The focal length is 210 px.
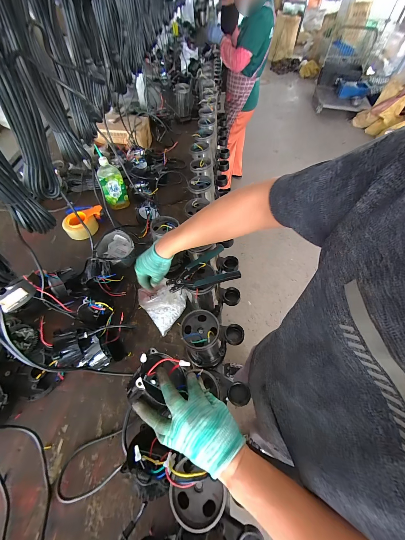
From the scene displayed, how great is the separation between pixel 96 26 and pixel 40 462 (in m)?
1.166

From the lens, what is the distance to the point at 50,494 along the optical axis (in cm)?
44.9

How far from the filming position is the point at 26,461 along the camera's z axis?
0.483 meters

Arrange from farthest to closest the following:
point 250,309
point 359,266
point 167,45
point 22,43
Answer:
point 167,45
point 250,309
point 22,43
point 359,266

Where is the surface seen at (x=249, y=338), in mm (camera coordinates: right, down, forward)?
(324, 476, 1430)

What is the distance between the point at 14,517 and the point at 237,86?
2.385m

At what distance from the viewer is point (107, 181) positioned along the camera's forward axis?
2.736ft

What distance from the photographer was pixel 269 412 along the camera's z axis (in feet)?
1.290

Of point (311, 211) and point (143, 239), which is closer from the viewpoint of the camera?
point (311, 211)

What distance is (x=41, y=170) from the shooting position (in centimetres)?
47.9

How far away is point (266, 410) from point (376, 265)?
1.092ft

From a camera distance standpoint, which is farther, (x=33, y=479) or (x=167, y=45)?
(x=167, y=45)

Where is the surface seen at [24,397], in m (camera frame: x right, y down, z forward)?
(-0.468, 0.337, 0.545)

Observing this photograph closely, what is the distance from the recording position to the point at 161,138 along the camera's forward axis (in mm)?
1236

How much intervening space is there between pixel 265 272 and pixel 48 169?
148.3cm

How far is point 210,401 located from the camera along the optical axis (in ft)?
1.170

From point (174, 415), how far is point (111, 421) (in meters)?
0.326

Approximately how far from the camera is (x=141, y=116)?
110.9cm

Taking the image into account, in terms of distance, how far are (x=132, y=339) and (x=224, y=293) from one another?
0.319 m

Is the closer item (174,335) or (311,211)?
(311,211)

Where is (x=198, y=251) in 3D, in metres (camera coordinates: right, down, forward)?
(-0.011, -0.051, 0.594)

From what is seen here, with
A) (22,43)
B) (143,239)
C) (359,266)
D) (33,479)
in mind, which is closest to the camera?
(359,266)

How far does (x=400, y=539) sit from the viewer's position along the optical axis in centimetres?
17.6
